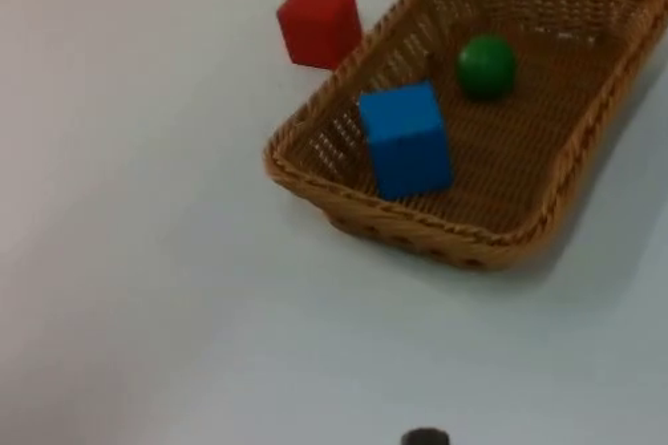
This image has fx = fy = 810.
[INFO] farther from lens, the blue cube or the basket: The basket.
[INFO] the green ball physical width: 4.3 centimetres.
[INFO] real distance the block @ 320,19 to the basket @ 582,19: 20.3 centimetres.
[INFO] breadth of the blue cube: 4.8 centimetres.
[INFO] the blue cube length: 6.8 centimetres.
